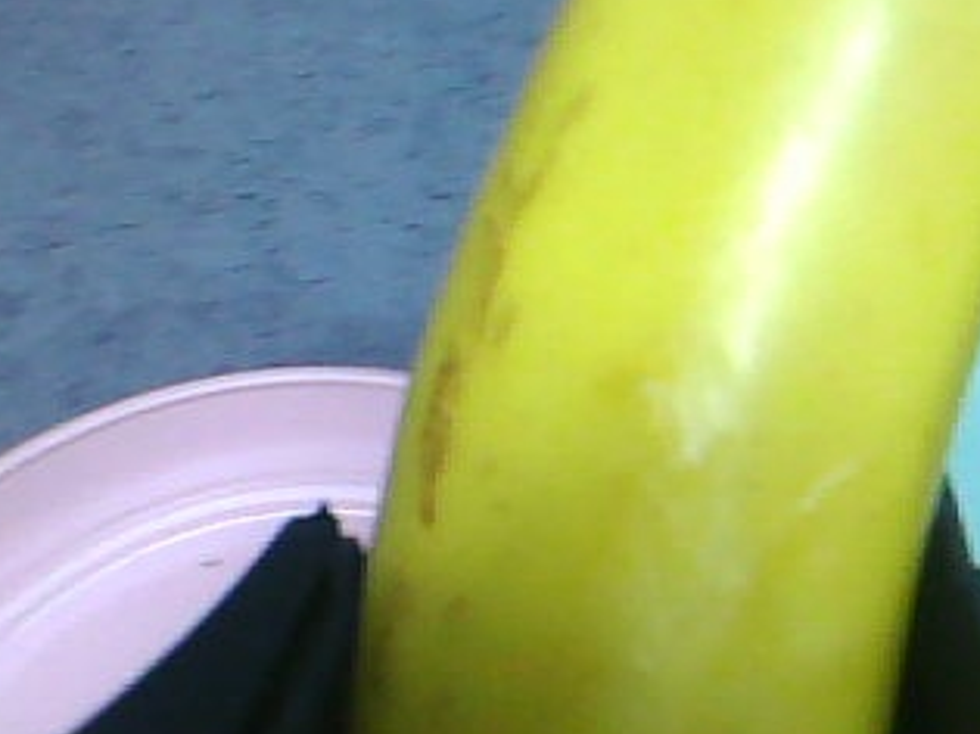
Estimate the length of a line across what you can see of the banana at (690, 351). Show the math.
Actual span ≈ 3.6 cm
Edge pixels: (447, 289), (953, 419)
Span in the image = √((953 − 447)² + (419 − 289)²) = 522 px
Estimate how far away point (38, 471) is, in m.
0.291
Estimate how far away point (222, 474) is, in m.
0.309
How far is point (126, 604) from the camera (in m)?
0.300
